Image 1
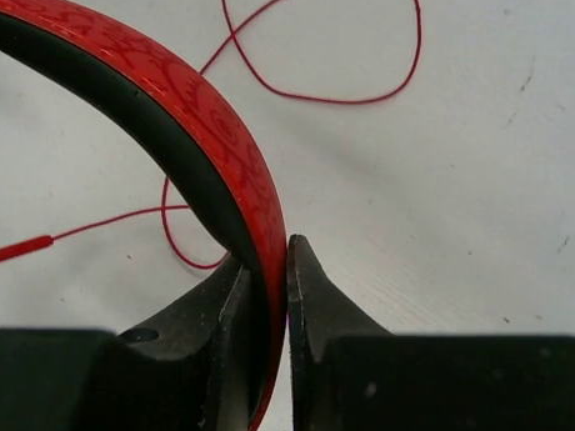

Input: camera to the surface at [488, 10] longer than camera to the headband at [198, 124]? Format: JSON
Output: {"value": true}
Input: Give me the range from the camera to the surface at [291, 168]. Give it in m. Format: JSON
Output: {"value_m": 0.398}
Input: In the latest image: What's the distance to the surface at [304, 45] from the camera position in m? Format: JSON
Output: {"value_m": 0.427}
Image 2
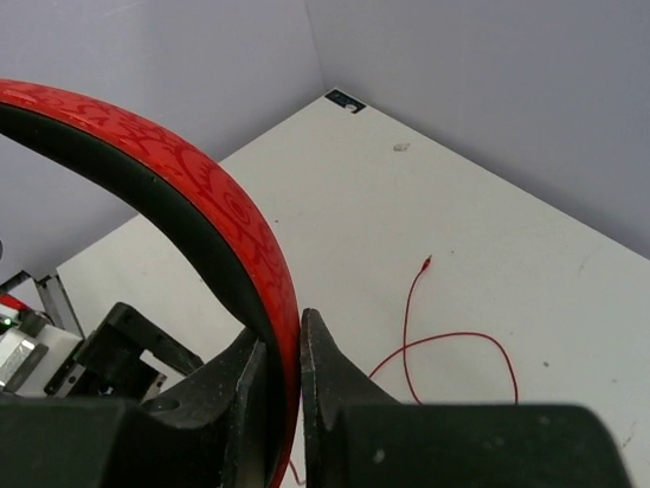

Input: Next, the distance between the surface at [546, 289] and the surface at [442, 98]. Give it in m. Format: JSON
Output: {"value_m": 0.371}
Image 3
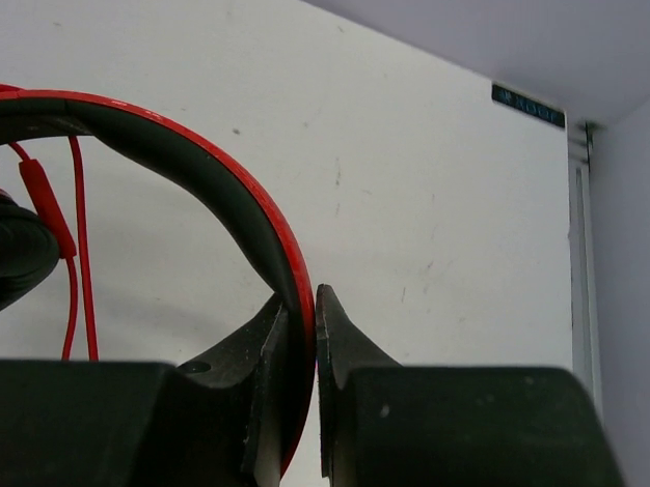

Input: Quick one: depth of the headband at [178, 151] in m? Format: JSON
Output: {"value_m": 0.119}
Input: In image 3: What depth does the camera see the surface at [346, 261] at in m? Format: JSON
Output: {"value_m": 0.383}
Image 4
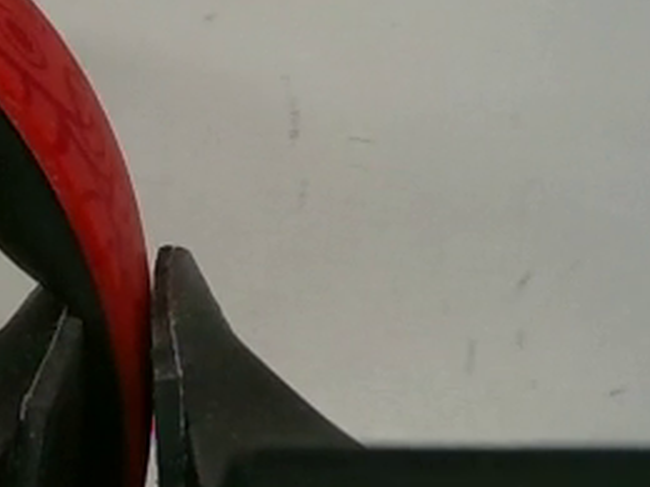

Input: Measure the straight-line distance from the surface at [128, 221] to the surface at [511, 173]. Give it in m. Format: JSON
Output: {"value_m": 0.375}
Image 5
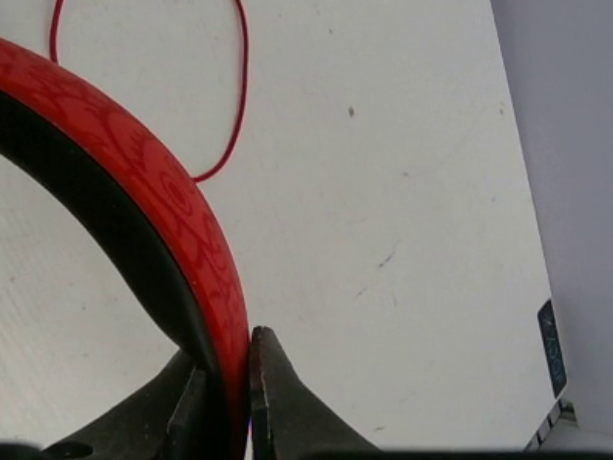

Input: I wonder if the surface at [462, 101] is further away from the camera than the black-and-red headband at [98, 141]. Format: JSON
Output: {"value": true}
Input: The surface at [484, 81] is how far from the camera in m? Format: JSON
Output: {"value_m": 0.557}
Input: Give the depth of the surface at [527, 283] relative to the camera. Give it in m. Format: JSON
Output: {"value_m": 0.615}
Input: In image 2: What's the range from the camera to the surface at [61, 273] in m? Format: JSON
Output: {"value_m": 0.864}
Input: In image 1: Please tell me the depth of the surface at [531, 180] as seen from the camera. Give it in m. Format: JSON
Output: {"value_m": 0.364}
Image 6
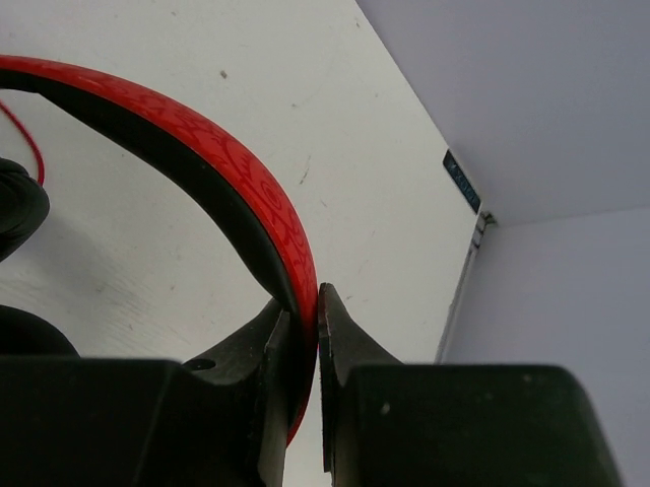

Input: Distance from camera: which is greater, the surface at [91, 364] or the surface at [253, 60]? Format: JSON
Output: {"value": "surface at [253, 60]"}
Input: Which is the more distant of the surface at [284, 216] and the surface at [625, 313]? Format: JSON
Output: {"value": "surface at [625, 313]"}
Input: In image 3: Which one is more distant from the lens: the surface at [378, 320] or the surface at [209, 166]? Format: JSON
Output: {"value": "surface at [378, 320]"}
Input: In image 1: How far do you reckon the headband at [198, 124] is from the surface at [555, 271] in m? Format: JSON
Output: {"value_m": 0.325}
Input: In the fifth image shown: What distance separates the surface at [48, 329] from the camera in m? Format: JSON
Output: {"value_m": 0.281}
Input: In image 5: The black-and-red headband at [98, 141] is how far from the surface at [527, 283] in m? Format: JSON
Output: {"value_m": 0.579}
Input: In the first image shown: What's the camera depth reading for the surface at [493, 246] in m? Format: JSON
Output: {"value_m": 0.356}
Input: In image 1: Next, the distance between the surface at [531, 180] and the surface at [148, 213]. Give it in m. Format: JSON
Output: {"value_m": 0.304}
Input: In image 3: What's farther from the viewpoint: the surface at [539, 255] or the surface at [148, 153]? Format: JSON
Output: {"value": "surface at [539, 255]"}
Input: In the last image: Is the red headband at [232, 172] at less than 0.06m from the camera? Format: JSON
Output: {"value": false}
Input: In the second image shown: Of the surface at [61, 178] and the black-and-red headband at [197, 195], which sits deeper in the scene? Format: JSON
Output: {"value": "surface at [61, 178]"}
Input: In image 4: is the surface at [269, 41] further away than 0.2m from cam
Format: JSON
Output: {"value": true}
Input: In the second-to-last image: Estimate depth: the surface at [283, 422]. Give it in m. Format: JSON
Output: {"value_m": 0.092}
